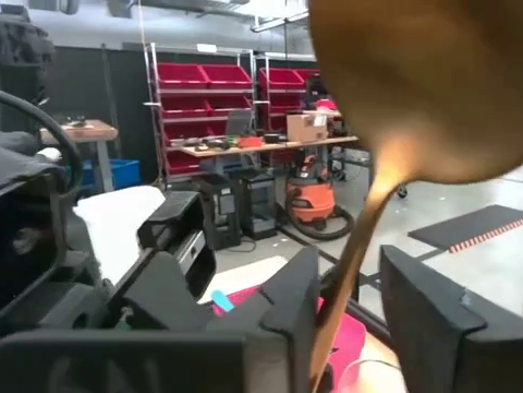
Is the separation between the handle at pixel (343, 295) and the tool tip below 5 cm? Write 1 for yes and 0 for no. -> 1
